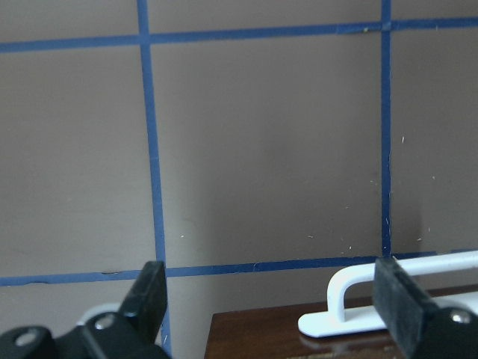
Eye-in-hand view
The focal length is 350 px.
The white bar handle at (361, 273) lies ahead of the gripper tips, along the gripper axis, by 63 mm.
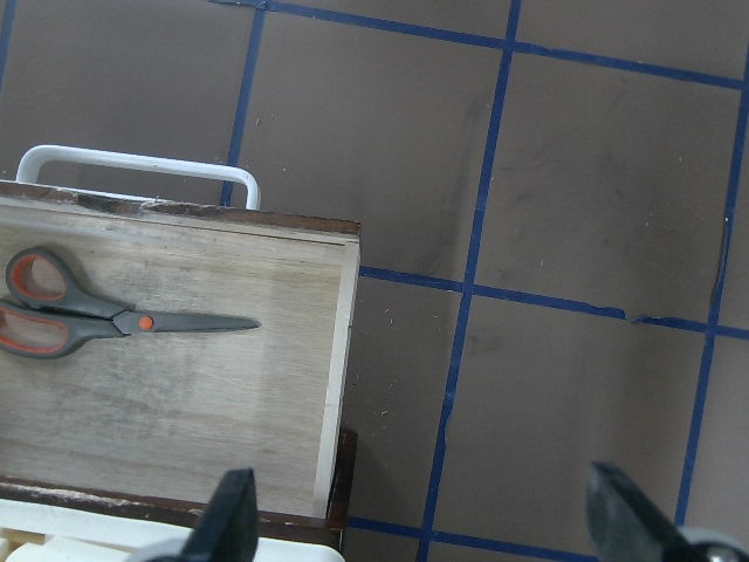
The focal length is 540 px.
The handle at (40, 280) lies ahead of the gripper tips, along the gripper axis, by 243 mm.
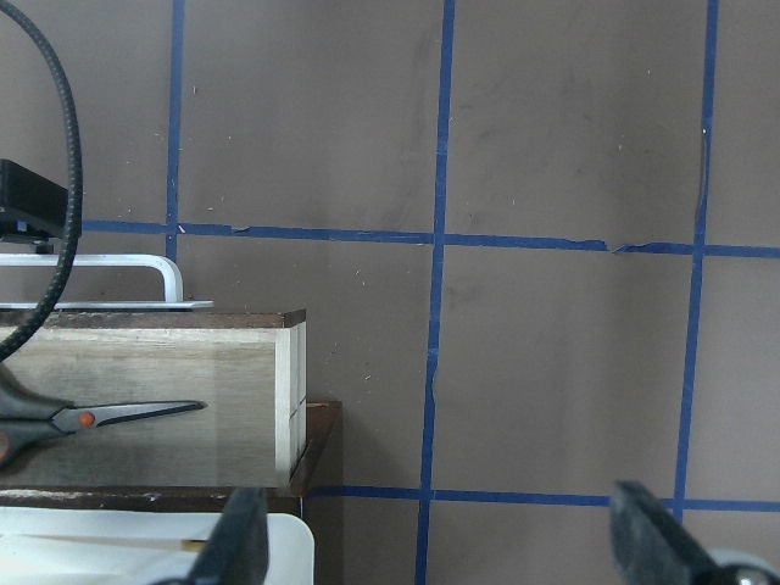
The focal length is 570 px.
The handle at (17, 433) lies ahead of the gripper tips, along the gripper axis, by 215 mm.
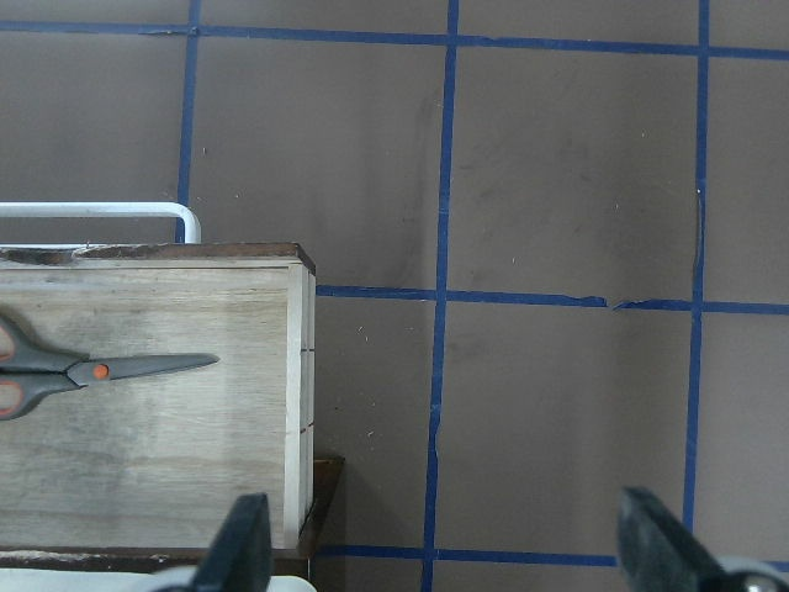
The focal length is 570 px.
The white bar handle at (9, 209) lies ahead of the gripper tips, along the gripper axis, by 245 mm.
